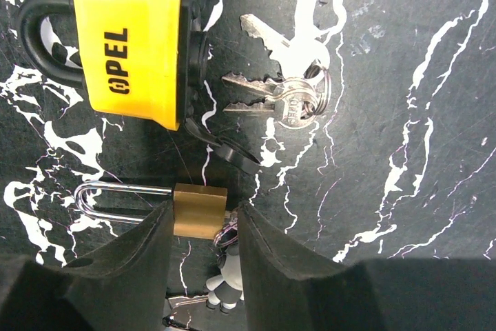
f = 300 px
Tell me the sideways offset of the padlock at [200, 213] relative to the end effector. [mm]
Left by 2 mm
